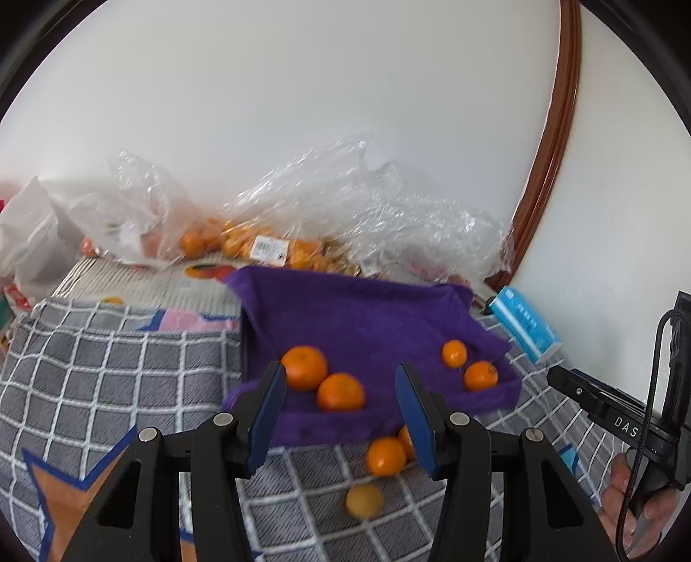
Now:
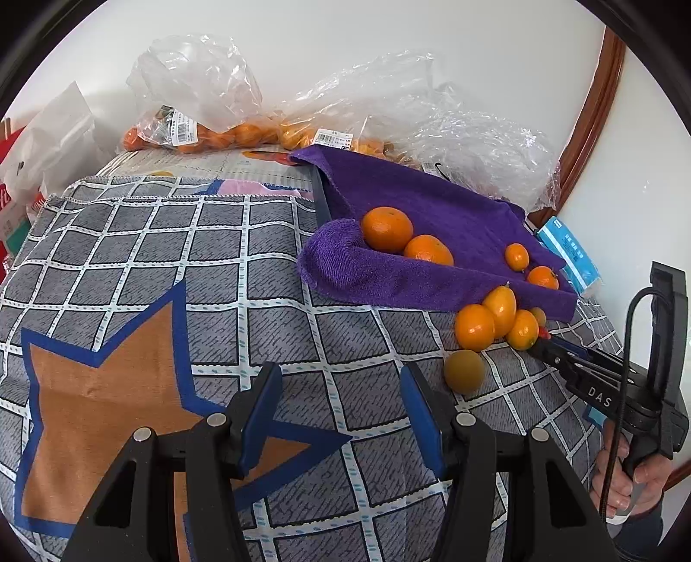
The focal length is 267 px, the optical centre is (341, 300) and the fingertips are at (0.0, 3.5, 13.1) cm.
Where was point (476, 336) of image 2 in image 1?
[383, 468]
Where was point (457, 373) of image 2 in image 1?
[358, 504]
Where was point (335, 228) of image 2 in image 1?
[242, 393]
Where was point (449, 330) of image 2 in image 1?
[360, 460]
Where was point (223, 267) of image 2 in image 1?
[164, 416]
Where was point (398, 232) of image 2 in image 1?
[310, 376]
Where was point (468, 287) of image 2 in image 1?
[376, 424]
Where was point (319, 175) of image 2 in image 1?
[243, 313]
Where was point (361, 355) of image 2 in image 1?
[272, 492]
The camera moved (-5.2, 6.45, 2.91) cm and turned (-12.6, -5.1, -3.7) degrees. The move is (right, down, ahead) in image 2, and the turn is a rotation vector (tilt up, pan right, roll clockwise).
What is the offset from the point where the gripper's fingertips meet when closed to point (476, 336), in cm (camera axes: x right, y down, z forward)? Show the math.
Same point in image 1: (383, 468)
Lens distortion: too large to triangulate
Estimated depth ≈ 16.2 cm
Right of the camera ≈ 9.1 cm
Down from the camera ≈ 2.4 cm
From the fingertips = (right, down, depth) - fingertips = (9.1, 2.4, 16.2) - (0.0, 3.5, 13.1) = (9.1, -1.1, 3.1) cm
Is that point where the fingertips would close? no
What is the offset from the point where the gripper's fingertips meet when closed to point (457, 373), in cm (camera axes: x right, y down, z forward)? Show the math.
Same point in image 1: (358, 504)
Lens distortion: too large to triangulate
Estimated depth ≈ 13.9 cm
Right of the camera ≈ 6.7 cm
Down from the camera ≈ 4.2 cm
From the fingertips = (right, down, depth) - fingertips = (6.7, 4.2, 13.9) - (0.0, 3.5, 13.1) = (6.7, 0.7, 0.8) cm
Is that point where the fingertips would close? no
